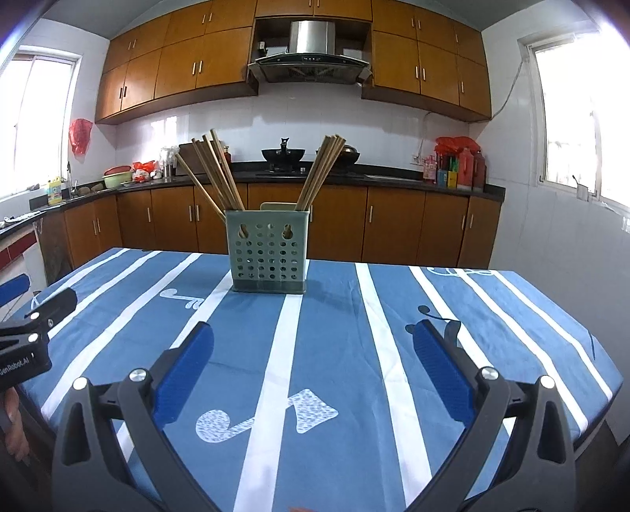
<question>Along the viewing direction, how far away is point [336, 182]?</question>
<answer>1.44 meters</answer>
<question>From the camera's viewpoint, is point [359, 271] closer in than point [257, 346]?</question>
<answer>no</answer>
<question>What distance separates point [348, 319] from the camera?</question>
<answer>0.35 meters</answer>
